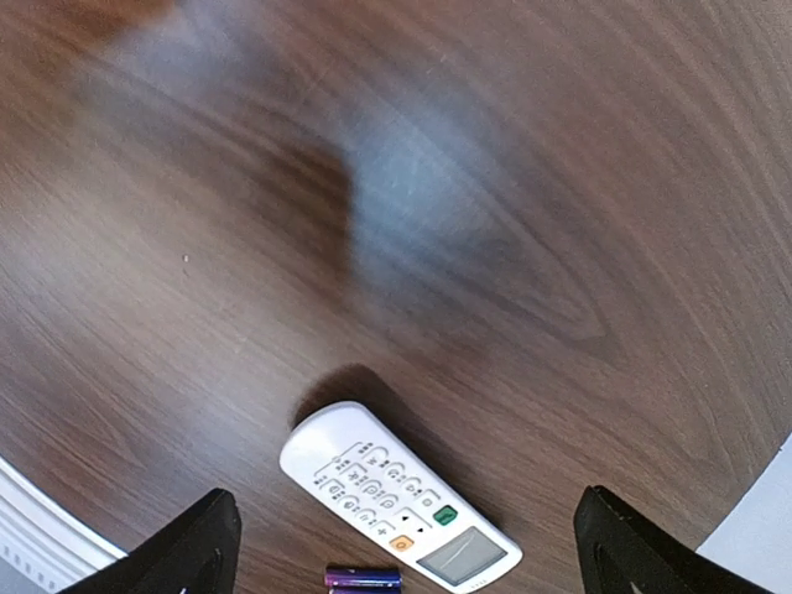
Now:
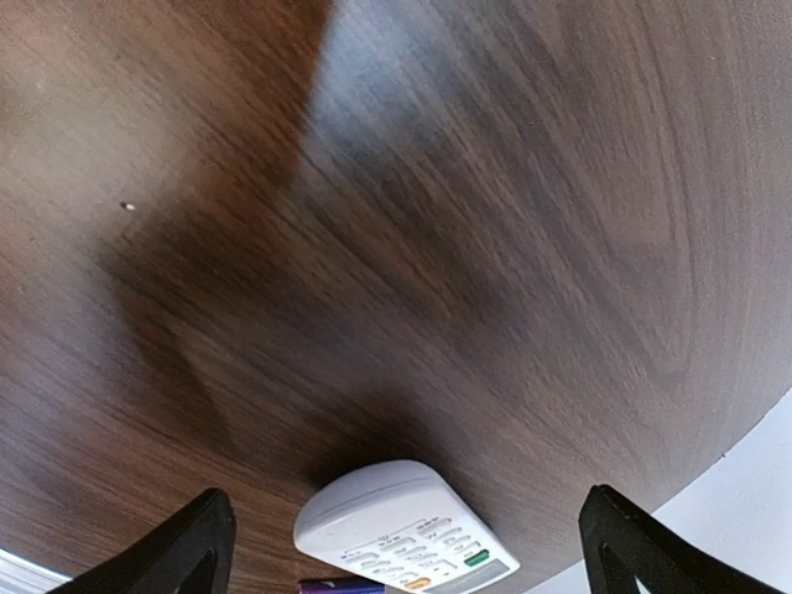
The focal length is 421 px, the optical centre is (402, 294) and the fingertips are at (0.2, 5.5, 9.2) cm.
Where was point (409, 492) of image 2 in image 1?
[341, 414]
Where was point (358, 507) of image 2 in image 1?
[309, 428]
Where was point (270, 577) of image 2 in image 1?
[300, 559]
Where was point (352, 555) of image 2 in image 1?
[321, 480]
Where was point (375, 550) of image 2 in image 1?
[336, 475]
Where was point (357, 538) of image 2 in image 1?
[318, 460]
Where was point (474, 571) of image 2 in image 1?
[457, 540]
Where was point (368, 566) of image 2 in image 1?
[338, 496]
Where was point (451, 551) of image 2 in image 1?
[406, 494]
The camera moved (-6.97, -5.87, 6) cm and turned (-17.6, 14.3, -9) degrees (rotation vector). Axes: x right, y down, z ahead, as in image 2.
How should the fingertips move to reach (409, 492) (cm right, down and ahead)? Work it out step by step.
Same point in image 1: (341, 414)
Lens distortion: significant, but it mostly cancels in the depth
Corrected for the turn = (341, 414) rotated by (17.6, -14.3, 9) degrees = (222, 265)
Disparity in y = 265 - 492 = -227 px
Pixels from centre = 265 - 294 = -29 px
Depth = (focal length * move down - pixels from centre * move ahead) / disparity = (421 * (-5.87) - (-29) * 6) / (-227) = (-2471.27 - (-174)) / (-227) = -2297.27 / (-227) = 10.1 cm
Right of the camera: about 0.2 cm
Down from the camera: about 5.1 cm
From the fingertips = (right, down, depth) - fingertips = (0.2, 5.1, 10.1) - (0.2, 5.5, 9.2) = (0.0, -0.4, 0.9) cm
Is that point where the fingertips would close? maybe
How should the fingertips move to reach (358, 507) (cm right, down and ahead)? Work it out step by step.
Same point in image 1: (309, 428)
Lens distortion: significant, but it mostly cancels in the depth
Corrected for the turn = (309, 428) rotated by (17.6, -14.3, 9) degrees = (185, 275)
Disparity in y = 275 - 507 = -232 px
Pixels from centre = 275 - 294 = -19 px
Depth = (focal length * move down - pixels from centre * move ahead) / disparity = (421 * (-5.87) - (-19) * 6) / (-232) = (-2471.27 - (-114)) / (-232) = -2357.27 / (-232) = 10.2 cm
Right of the camera: about -1.2 cm
Down from the camera: about 5.7 cm
From the fingertips = (right, down, depth) - fingertips = (-1.2, 5.7, 10.2) - (0.2, 5.5, 9.2) = (-1.4, 0.2, 1.0) cm
Is that point where the fingertips would close? maybe
